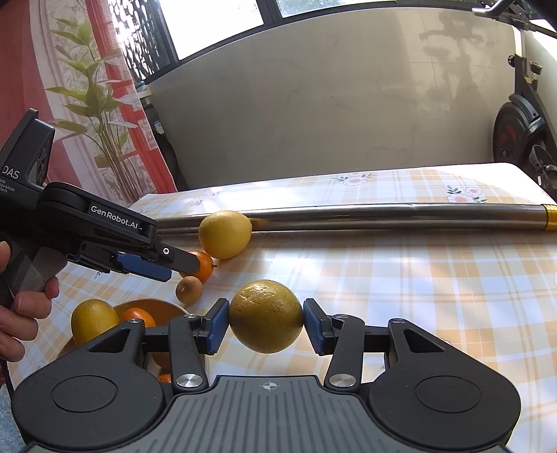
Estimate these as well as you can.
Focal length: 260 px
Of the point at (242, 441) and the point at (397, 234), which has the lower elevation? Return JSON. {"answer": "point at (397, 234)"}
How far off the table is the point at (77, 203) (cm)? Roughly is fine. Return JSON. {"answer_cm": 15}
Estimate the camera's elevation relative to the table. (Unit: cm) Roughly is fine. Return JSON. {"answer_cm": 17}
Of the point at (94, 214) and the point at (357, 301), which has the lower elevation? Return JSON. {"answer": "point at (357, 301)"}
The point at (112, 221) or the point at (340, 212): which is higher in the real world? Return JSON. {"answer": "point at (112, 221)"}
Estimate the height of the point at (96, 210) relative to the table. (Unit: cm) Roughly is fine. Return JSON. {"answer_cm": 14}
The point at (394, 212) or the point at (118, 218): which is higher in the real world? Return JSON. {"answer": "point at (118, 218)"}
